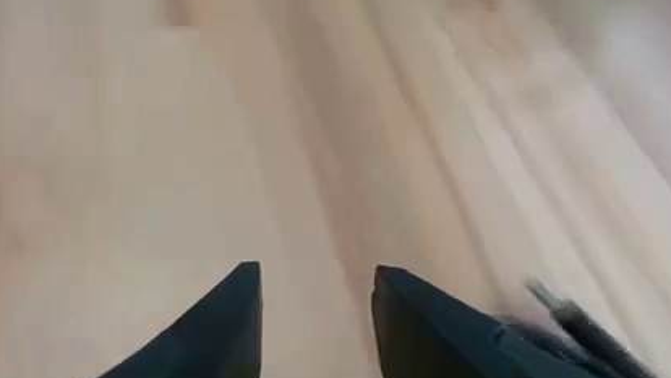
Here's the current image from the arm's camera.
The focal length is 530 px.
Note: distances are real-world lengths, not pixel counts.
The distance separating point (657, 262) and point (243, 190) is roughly 15.1 centimetres.
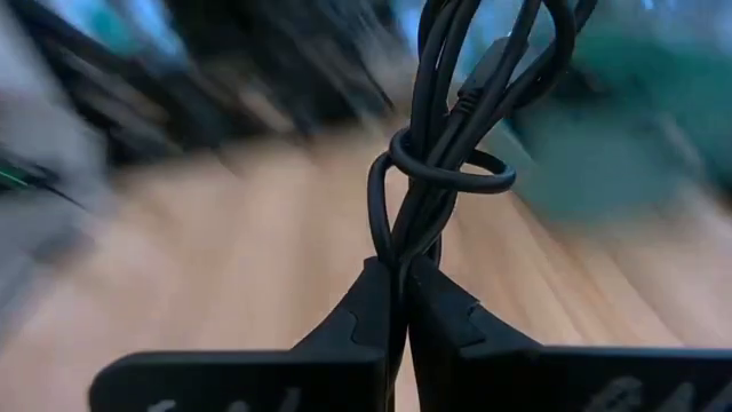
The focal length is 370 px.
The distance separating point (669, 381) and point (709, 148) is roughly 36.3 centimetres.
